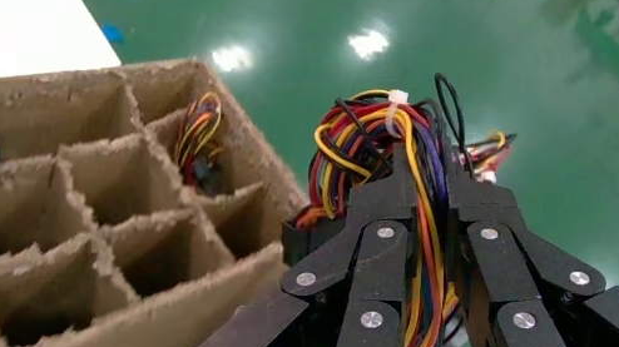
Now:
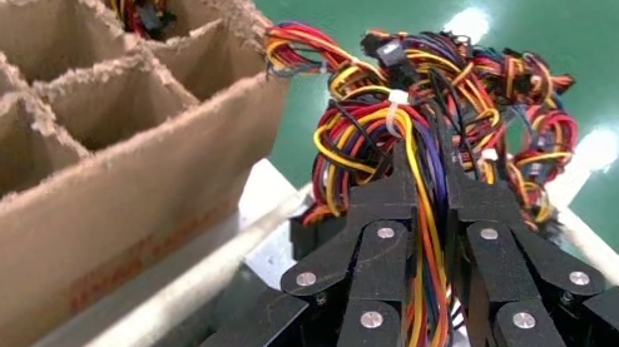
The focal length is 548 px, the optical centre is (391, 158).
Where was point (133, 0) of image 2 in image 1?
[193, 156]
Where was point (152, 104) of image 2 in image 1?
[195, 258]
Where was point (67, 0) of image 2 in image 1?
[141, 152]
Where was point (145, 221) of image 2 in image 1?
out of view
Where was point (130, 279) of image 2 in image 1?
out of view
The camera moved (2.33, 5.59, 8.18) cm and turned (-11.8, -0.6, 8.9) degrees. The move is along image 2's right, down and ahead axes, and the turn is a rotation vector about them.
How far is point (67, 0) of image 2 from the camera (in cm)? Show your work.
In image 1: (141, 152)
Lens distortion: small
With the camera's turn undone = (141, 152) rotated by (11.8, 0.6, -8.9) degrees = (137, 77)
Disparity in y = 77 - 0 = 77 px
Pixels from centre = 77 - 158 = -81 px
Depth = (focal length * move down - pixels from centre * move ahead) / disparity = (548 * 5.59 - (-81) * 8.18) / 77 = (3063.32 - (-662.58)) / 77 = 3725.9 / 77 = 48.4 cm
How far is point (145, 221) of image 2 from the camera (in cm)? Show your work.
In image 1: out of view, so can't triangulate
Estimated depth: about 47.6 cm
